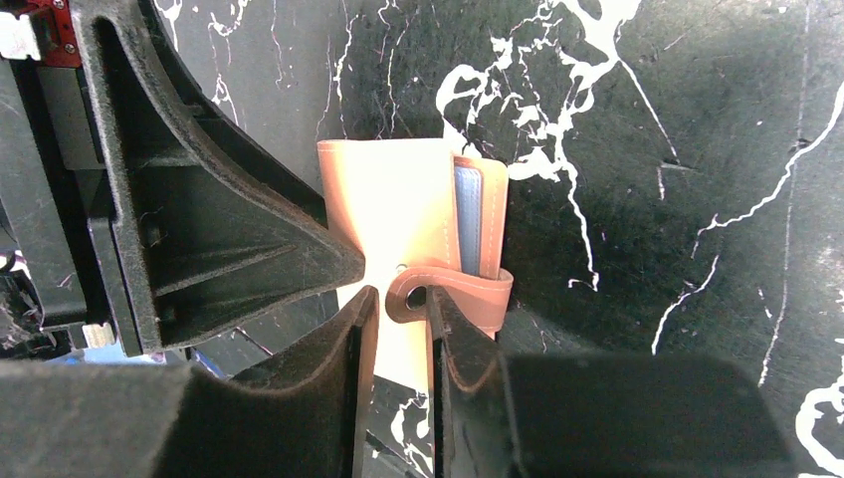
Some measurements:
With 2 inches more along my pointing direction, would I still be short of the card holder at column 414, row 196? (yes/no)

no

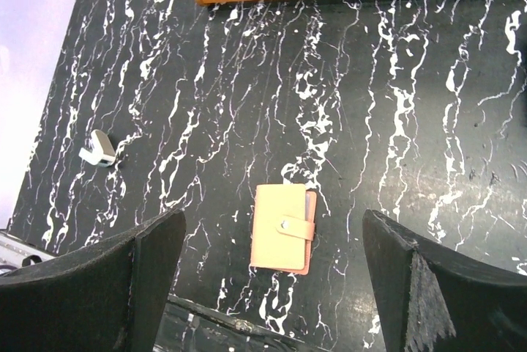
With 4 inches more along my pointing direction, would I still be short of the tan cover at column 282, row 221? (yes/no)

yes

